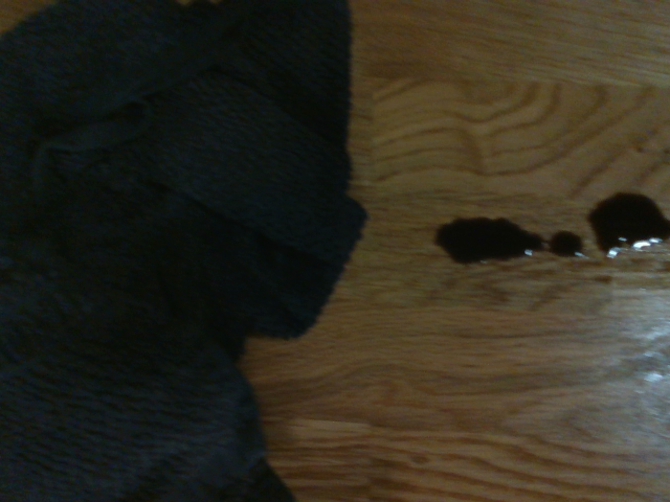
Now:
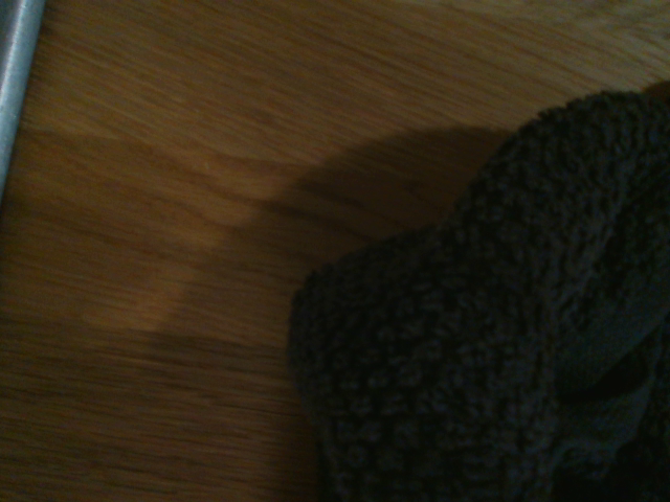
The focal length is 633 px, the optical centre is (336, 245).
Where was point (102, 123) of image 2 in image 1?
out of view
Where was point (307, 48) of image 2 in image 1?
out of view
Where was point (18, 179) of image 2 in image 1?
out of view
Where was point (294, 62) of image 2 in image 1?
out of view
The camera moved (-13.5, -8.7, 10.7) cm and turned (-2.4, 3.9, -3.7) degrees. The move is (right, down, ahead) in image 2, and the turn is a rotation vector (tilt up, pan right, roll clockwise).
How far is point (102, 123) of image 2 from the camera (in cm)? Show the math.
Same point in image 1: out of view, so can't triangulate
Estimated depth ~ 16.3 cm
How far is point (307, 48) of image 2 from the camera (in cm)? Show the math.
Same point in image 1: out of view, so can't triangulate
Estimated depth ~ 16.6 cm
